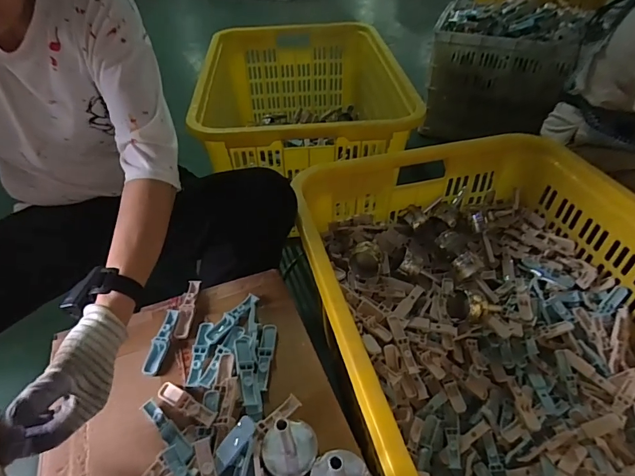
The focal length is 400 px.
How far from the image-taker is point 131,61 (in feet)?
1.885

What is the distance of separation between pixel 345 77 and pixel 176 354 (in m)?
1.401

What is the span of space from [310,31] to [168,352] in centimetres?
141.2

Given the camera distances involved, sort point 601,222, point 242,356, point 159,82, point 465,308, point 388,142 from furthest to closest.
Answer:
point 388,142 > point 601,222 > point 465,308 > point 159,82 > point 242,356

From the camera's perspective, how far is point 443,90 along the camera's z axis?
1.683 m

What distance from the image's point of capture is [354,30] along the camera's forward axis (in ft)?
5.147

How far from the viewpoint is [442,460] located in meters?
0.634

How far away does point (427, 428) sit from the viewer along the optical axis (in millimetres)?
635

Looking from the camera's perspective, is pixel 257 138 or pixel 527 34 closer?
pixel 257 138

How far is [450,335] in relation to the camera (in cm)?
70.0

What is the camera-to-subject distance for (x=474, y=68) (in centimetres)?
158.5

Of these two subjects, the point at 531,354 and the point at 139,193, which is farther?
the point at 531,354

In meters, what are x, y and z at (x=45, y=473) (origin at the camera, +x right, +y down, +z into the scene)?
(-0.304, 0.263, 0.442)

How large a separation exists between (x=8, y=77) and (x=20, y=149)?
110 mm

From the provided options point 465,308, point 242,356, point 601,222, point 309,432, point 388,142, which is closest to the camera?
point 309,432

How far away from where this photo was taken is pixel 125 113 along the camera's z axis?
0.570 metres

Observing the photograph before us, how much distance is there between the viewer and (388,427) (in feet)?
1.388

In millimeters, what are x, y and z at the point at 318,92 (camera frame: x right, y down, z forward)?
(3, -603, 1682)

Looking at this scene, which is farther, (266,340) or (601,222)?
(601,222)

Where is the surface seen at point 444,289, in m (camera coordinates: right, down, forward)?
(0.242, 0.099, 0.784)

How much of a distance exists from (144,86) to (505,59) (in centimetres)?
140.6

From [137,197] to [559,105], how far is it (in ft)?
3.656

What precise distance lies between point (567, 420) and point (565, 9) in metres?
1.355
